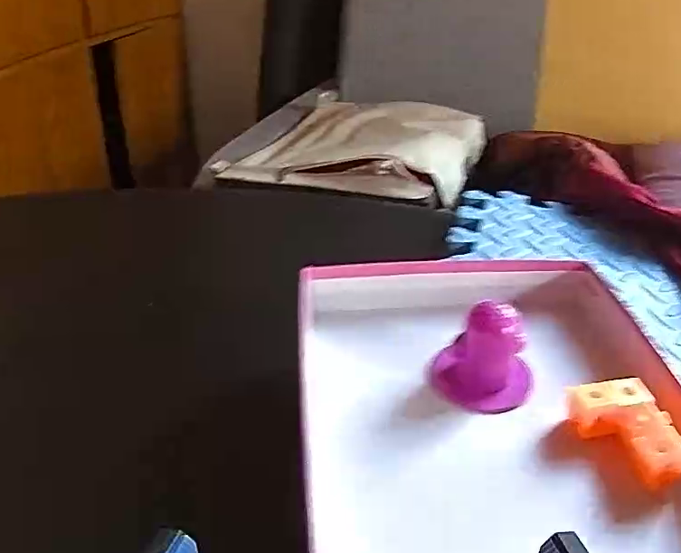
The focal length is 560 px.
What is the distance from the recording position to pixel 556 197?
0.53 metres

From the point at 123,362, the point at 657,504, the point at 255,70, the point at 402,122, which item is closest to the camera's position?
the point at 657,504

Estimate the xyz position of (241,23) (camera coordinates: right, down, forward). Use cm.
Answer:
(-25.5, -66.5, 131.7)

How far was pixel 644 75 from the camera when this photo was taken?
854 millimetres

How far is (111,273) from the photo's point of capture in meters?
0.45

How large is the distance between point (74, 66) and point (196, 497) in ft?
3.39

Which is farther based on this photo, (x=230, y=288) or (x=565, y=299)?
(x=230, y=288)

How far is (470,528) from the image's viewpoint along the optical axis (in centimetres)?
20.7

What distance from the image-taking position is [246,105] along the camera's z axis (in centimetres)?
142.7

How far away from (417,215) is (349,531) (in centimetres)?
34.1

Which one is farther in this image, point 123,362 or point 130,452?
point 123,362

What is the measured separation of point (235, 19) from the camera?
1.31 meters

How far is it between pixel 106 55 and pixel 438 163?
0.82 meters

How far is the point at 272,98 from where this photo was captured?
1.17m

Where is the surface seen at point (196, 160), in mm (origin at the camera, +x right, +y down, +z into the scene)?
(-394, -331, 1486)

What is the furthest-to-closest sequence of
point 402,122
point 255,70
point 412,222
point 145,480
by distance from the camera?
point 255,70
point 402,122
point 412,222
point 145,480

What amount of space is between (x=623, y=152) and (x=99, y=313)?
876mm

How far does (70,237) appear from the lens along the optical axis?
52.2 cm

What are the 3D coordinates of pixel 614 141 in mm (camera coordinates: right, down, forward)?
(489, -267, 910)

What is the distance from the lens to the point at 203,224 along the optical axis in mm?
513

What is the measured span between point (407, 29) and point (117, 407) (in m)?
0.91

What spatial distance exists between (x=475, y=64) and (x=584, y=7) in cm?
23.7

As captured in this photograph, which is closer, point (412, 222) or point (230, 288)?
point (230, 288)
